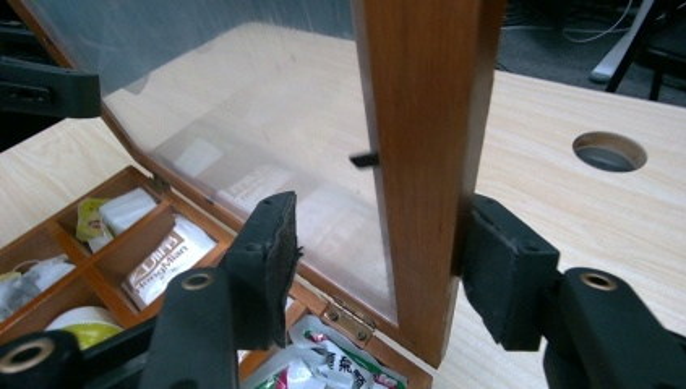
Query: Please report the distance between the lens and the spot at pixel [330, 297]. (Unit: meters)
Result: Its depth is about 0.168 m.
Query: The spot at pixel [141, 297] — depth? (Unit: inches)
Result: The spot at pixel [141, 297] sits about 8.2 in away.
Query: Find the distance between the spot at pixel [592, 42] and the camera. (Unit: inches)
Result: 59.5 in from the camera.
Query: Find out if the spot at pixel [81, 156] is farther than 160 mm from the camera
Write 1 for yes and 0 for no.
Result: 1
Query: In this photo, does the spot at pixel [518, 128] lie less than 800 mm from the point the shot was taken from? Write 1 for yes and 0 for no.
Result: 1
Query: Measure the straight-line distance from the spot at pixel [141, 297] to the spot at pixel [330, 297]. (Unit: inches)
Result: It's about 4.7 in.
